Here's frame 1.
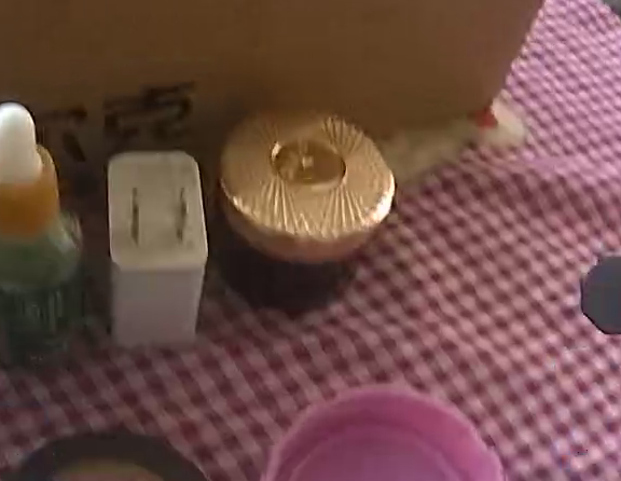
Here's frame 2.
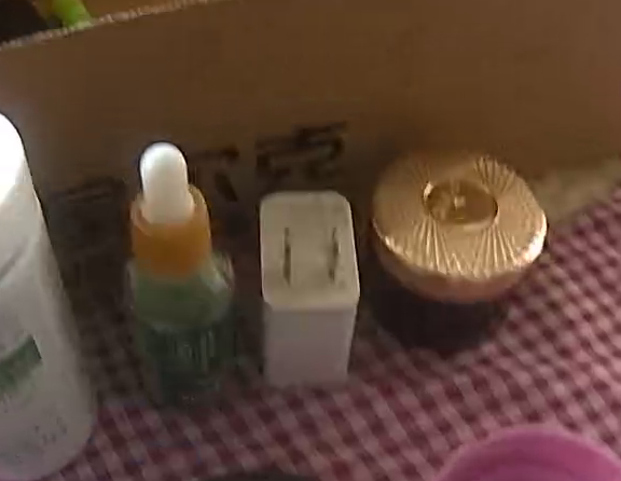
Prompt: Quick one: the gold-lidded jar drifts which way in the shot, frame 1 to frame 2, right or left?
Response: Right.

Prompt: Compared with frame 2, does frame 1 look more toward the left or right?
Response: Right.

